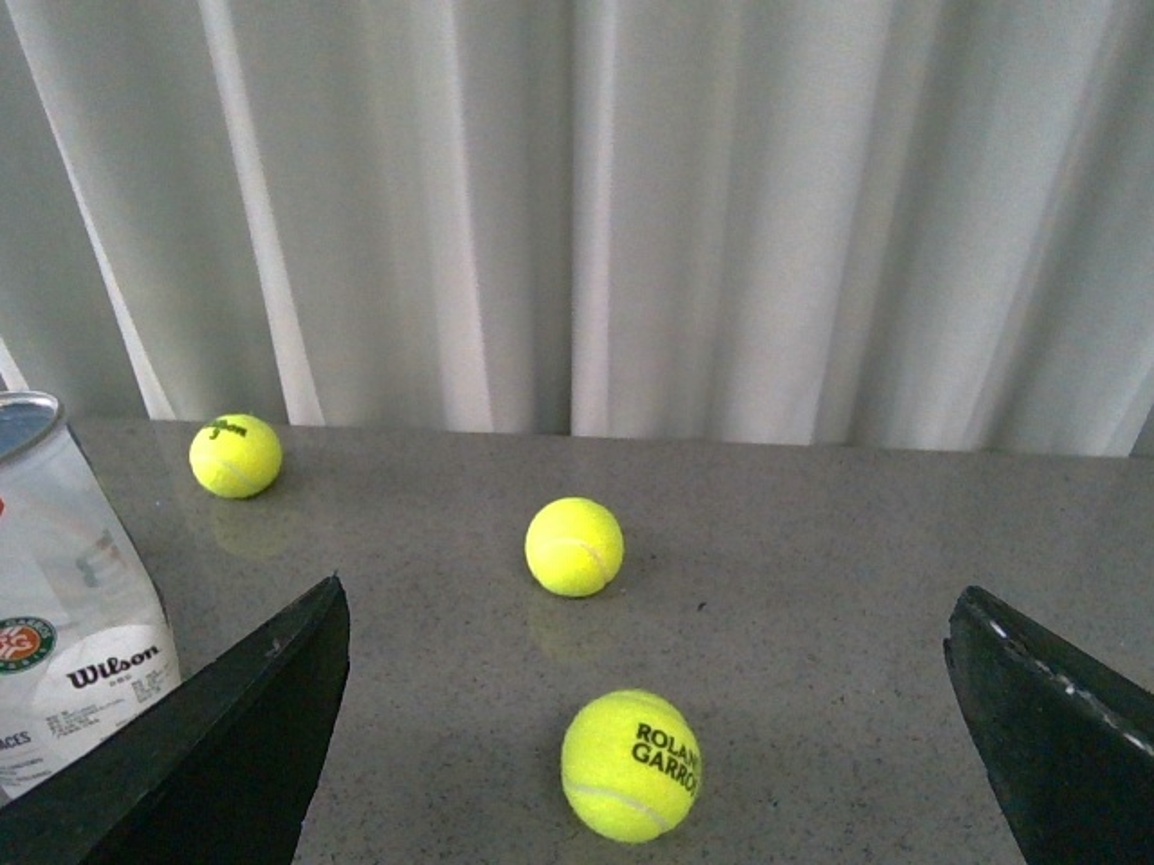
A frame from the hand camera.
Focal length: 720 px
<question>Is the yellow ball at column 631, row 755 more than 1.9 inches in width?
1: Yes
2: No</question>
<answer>1</answer>
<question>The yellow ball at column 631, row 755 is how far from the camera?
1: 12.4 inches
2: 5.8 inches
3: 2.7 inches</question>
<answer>1</answer>
